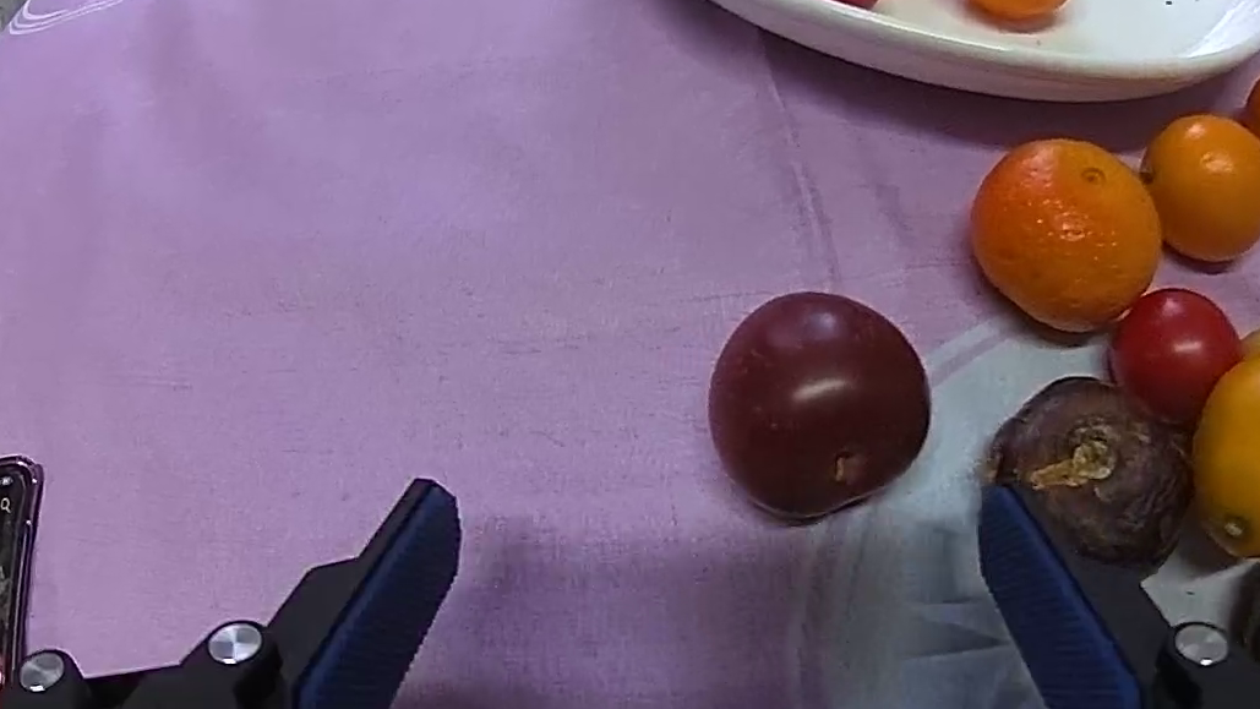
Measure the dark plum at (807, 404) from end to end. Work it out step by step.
Actual size: about 3.7 cm
Opposite edges: (717, 453), (913, 348)
Size in the image = sqrt((913 - 717)^2 + (453 - 348)^2) = 222 px
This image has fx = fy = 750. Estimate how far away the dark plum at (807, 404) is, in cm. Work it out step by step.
Distance = focal length * actual size / size in the image = 750 * 3.7 / 222 = 12.5 cm
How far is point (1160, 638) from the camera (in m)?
0.071
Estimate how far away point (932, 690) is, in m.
0.117
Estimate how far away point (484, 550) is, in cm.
13.3
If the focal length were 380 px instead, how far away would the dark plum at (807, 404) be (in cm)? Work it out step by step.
Distance = focal length * actual size / size in the image = 380 * 3.7 / 222 = 6.3 cm
